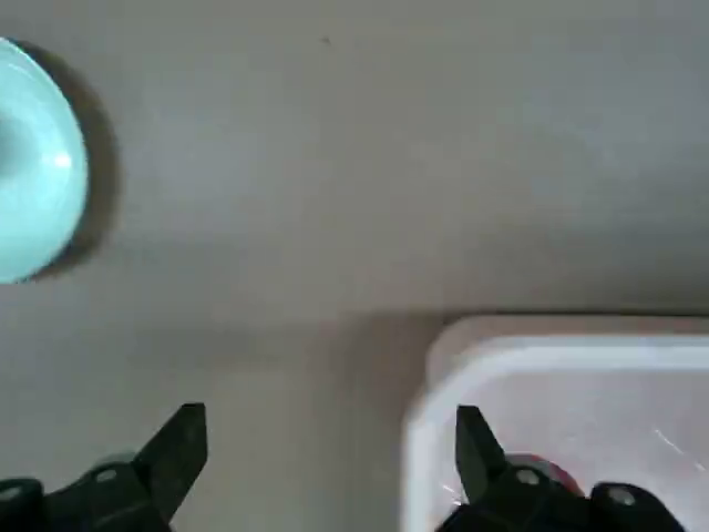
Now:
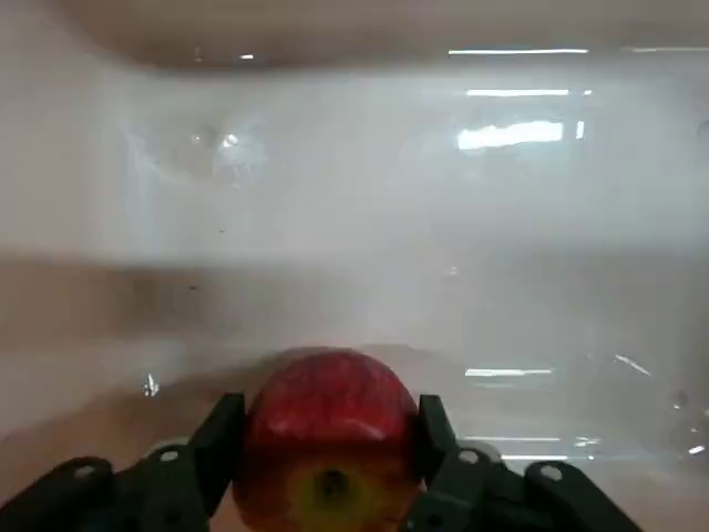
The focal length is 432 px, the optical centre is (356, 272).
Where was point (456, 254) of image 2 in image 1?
[592, 410]
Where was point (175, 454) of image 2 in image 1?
on the gripper
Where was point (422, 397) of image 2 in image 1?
on the gripper
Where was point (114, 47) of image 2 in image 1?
[431, 310]
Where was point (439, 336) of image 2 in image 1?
[580, 448]
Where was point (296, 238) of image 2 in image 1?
[512, 400]
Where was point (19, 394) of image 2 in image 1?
[358, 468]
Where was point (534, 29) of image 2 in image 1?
[640, 310]
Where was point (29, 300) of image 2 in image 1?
[370, 423]
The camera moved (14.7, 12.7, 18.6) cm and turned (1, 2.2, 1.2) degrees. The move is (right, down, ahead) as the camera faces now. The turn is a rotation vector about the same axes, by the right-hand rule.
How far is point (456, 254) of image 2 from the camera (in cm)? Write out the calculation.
Same point in image 1: (592, 410)
Lens distortion: small
With the camera's turn undone = (592, 410) rotated by (-1, -2.2, -1.2) degrees = (575, 411)
Shift in y = 411 − 254 = 157 px
Pixels from centre = 411 − 272 = 139 px
Depth = (focal length × move down − pixels from centre × move ahead) ÷ shift = (432 × 12.7 − 139 × 18.6) ÷ 157 = (5486.4 − 2585.4) ÷ 157 = 2901 ÷ 157 = 18.5 cm
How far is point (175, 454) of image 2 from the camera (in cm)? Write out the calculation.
Same point in image 1: it moves with the camera, so can't triangulate
Depth ≈ 10.4 cm
